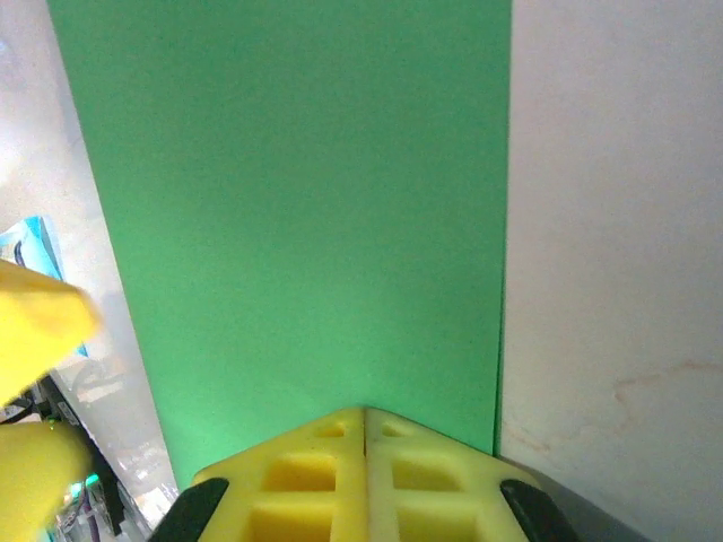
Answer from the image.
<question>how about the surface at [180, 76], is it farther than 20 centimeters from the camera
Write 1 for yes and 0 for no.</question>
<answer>0</answer>
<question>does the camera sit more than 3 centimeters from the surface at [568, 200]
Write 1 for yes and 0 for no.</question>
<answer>1</answer>
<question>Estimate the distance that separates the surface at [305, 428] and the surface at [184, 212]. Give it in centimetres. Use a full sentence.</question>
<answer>The straight-line distance between the surface at [305, 428] and the surface at [184, 212] is 7.6 centimeters.</answer>
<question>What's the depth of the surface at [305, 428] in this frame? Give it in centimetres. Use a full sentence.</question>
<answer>The image puts the surface at [305, 428] at a depth of 8.0 centimeters.</answer>
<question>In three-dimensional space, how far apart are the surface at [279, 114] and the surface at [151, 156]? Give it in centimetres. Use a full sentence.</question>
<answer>As the crow flies, the surface at [279, 114] to the surface at [151, 156] is 6.6 centimeters.</answer>
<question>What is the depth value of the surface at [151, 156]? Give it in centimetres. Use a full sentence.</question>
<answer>The distance from the camera to the surface at [151, 156] is 13.2 centimeters.</answer>
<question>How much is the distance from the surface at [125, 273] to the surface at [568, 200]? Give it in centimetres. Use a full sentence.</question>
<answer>The surface at [125, 273] and the surface at [568, 200] are 17.4 centimeters apart.</answer>
